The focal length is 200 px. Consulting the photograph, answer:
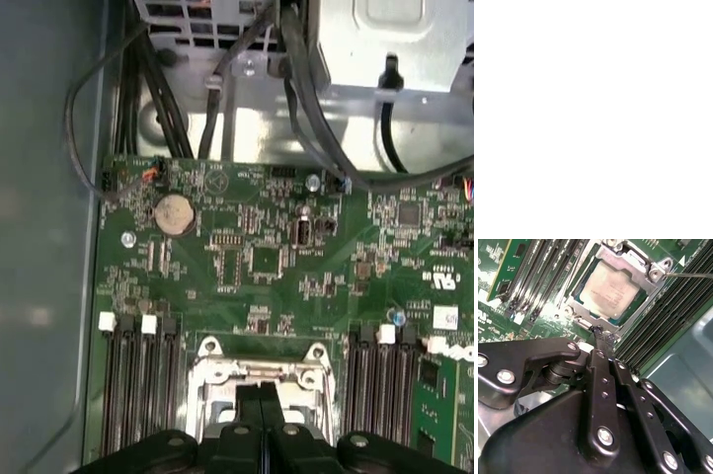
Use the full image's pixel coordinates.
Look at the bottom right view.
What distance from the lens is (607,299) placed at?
177 mm

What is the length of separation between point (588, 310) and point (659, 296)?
2.66 inches

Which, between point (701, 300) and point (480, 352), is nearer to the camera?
point (480, 352)

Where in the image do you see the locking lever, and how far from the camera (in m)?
[701, 275], 0.132 m

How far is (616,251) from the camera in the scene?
0.516 feet

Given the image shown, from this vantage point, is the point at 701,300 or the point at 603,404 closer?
the point at 603,404

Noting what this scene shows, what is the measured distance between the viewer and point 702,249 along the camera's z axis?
16.5 centimetres

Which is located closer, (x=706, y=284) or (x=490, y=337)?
(x=706, y=284)

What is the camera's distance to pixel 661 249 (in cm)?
16.3

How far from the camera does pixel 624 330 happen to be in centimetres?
19.8

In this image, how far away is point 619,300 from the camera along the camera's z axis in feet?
0.584

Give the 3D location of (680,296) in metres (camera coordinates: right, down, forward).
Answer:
(0.078, -0.055, 0.183)

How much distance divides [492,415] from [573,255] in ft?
0.469

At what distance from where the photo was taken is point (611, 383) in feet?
0.317

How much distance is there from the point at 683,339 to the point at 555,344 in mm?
148

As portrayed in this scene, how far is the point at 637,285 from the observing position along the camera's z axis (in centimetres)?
17.1

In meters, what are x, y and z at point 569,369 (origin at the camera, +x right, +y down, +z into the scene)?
(-0.015, 0.008, 0.112)
